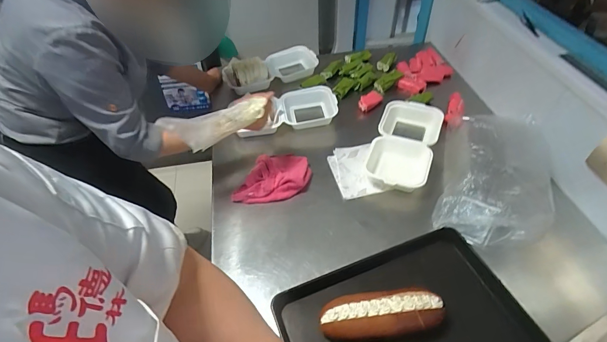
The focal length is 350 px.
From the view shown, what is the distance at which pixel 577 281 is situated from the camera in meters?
0.712

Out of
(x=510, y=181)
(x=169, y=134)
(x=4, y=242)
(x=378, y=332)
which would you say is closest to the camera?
(x=4, y=242)

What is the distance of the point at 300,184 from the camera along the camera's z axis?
0.783 metres

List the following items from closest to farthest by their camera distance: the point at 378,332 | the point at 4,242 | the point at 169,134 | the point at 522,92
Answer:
the point at 4,242, the point at 378,332, the point at 169,134, the point at 522,92

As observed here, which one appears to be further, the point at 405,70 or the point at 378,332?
the point at 405,70

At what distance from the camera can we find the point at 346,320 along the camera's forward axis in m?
0.561

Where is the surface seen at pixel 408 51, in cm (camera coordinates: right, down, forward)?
(33.9, -38.5, 112.9)

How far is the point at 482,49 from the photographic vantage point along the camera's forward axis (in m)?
0.996

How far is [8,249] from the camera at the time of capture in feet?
0.566

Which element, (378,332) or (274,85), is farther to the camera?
(274,85)

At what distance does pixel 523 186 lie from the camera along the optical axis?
716 mm

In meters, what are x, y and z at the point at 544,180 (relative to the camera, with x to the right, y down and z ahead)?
(0.497, 0.019, 0.720)

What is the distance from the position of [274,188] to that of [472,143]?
43.7 cm

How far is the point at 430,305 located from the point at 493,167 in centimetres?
32.5

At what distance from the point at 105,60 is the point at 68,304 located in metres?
0.508

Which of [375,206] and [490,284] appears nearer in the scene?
[490,284]

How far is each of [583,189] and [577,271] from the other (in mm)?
170

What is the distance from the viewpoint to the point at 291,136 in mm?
884

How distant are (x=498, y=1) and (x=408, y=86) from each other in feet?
0.976

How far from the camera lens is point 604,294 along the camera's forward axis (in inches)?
26.62

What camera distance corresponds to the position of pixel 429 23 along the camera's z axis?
113.1 centimetres

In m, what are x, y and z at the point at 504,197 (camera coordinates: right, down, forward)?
(0.414, 0.054, 0.720)

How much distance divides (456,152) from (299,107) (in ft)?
1.312
